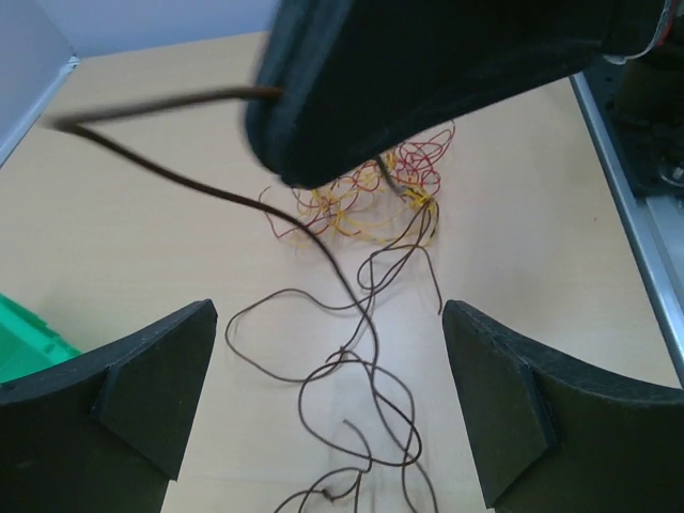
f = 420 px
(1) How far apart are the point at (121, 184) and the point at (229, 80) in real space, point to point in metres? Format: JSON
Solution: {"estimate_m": 0.203}
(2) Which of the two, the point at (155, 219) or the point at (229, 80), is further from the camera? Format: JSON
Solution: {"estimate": "point at (229, 80)"}
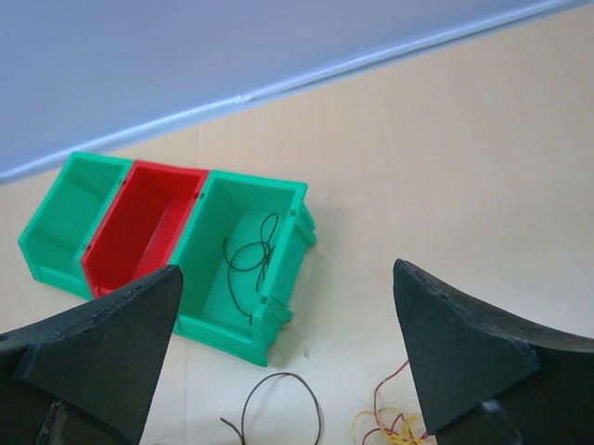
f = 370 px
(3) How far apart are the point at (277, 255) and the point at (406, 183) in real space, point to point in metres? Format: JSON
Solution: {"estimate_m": 0.184}
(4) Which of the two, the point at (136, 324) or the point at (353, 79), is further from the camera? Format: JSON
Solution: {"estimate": "point at (353, 79)"}
